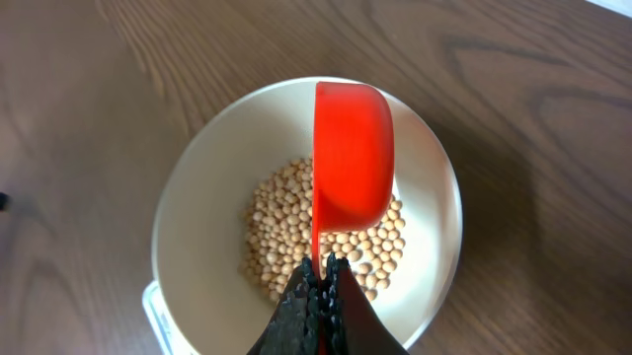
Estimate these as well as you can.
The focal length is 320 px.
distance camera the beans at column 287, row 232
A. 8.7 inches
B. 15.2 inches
A
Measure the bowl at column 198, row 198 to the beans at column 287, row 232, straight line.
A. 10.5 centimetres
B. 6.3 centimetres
B
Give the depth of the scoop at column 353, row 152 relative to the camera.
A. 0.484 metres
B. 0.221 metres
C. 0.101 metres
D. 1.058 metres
C
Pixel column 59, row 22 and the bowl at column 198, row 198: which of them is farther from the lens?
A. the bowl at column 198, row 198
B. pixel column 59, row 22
B
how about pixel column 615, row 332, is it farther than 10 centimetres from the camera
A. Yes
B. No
A
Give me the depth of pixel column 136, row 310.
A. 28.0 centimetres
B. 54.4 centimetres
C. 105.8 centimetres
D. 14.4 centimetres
A
